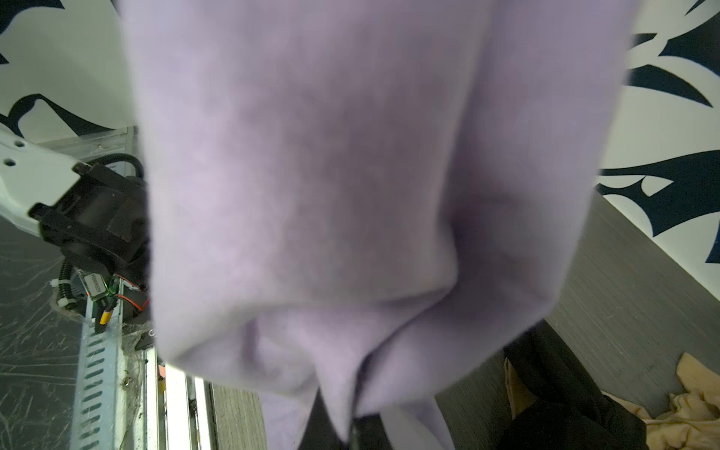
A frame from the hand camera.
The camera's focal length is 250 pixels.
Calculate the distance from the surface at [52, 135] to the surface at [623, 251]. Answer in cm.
101.5 cm

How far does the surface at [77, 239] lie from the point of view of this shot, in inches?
8.9 in

